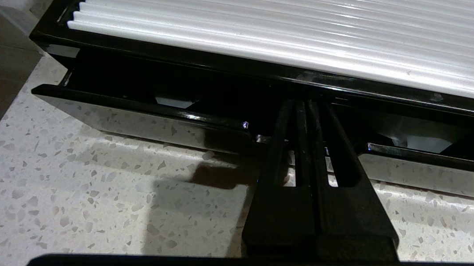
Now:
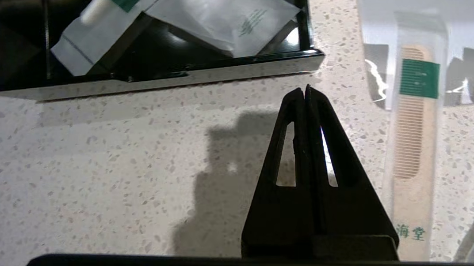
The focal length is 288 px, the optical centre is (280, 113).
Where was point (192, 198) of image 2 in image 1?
out of view
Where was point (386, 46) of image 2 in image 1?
out of view
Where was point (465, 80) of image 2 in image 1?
out of view
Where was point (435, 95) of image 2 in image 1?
out of view
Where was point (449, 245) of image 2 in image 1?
out of view
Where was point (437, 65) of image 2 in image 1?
out of view
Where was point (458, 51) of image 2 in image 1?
out of view
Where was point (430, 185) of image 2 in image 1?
out of view
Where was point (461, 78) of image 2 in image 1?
out of view
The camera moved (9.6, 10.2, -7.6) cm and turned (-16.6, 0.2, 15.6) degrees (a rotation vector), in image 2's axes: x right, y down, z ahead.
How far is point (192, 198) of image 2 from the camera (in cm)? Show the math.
In image 1: out of view, so can't triangulate
Depth ≈ 21.3 cm
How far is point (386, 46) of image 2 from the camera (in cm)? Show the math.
In image 1: out of view, so can't triangulate
Depth ≈ 22.7 cm
